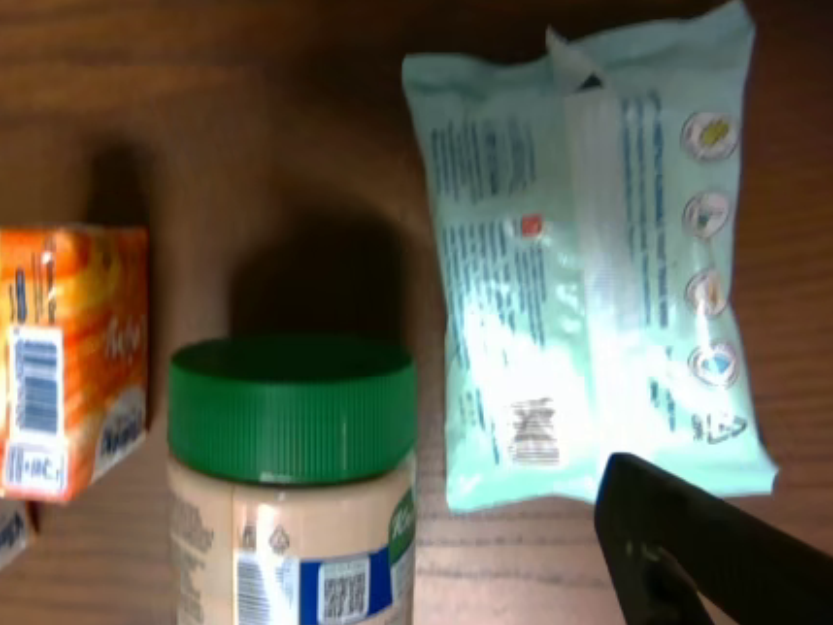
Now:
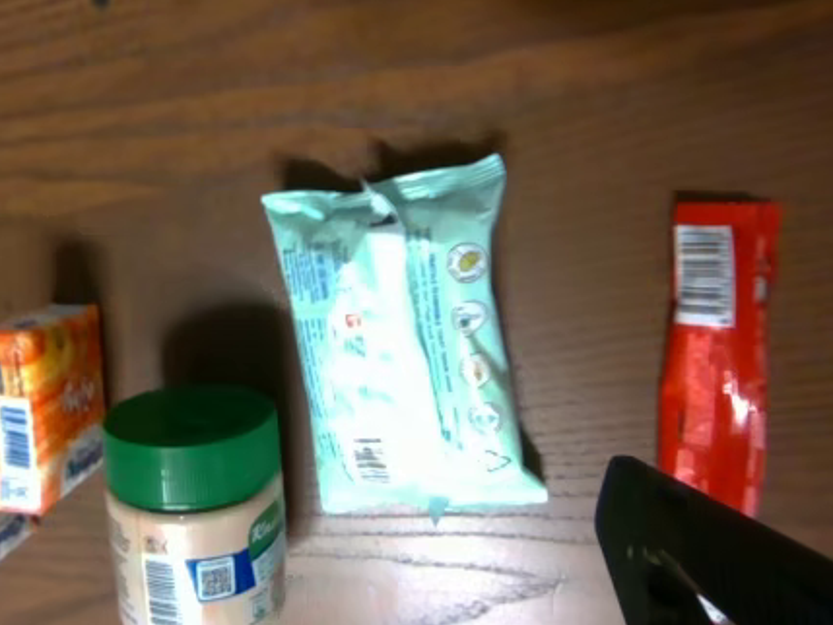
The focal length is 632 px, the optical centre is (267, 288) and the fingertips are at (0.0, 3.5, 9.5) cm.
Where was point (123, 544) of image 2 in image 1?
[199, 539]
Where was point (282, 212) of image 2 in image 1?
[429, 82]
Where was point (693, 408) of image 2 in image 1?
out of view
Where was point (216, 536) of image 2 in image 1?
[345, 526]
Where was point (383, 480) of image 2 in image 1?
[548, 459]
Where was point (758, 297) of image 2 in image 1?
out of view
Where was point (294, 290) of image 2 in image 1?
[445, 186]
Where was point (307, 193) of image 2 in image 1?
[464, 58]
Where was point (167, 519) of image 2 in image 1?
[275, 497]
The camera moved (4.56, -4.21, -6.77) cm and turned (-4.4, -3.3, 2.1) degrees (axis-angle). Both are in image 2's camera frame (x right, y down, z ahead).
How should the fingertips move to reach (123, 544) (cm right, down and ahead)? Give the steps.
In image 1: (199, 539)
Lens distortion: small
With the camera's turn undone = (199, 539) rotated by (4.4, 3.3, -2.1) degrees = (245, 485)
Parallax in x = 245 - 123 = 122 px
Pixels from centre = 245 - 267 = -22 px
Depth = (focal length * move right - pixels from centre * move ahead) / parallax = (632 * 4.56 - (-22) * (-6.77)) / 122 = (2881.92 - 148.94) / 122 = 2732.98 / 122 = 22.4 cm
Right of the camera = (x - centre x) * depth / focal length = (123 - 267) * 22.4 / 632 = -5.1 cm
Down from the camera = (y - centre y) * depth / focal length = (544 - 288) * 22.4 / 632 = 9.1 cm
Offset = (right, down, depth) - fingertips = (-5.1, 9.1, 22.4) - (0.0, 3.5, 9.5) = (-5.1, 5.6, 12.9) cm
If I closed now, would that point be between the fingertips? no
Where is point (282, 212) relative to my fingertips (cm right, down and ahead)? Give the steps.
In image 1: (429, 82)
Lens distortion: small
With the camera's turn undone = (429, 82) rotated by (4.4, 3.3, -2.1) degrees = (465, 16)
Parallax in y = 16 - 212 = -196 px
Pixels from centre = 16 - 288 = -272 px
Depth = (focal length * move down - pixels from centre * move ahead) / parallax = (632 * (-4.21) - (-272) * (-6.77)) / (-196) = (-2660.72 - 1841.44) / (-196) = -4502.16 / (-196) = 23.0 cm
Right of the camera = (x - centre x) * depth / focal length = (282 - 267) * 23.0 / 632 = 0.5 cm
Down from the camera = (y - centre y) * depth / focal length = (212 - 288) * 23.0 / 632 = -2.8 cm
Offset = (right, down, depth) - fingertips = (0.5, -2.8, 23.0) - (0.0, 3.5, 9.5) = (0.5, -6.3, 13.5) cm
If I closed now, would that point be between the fingertips? no
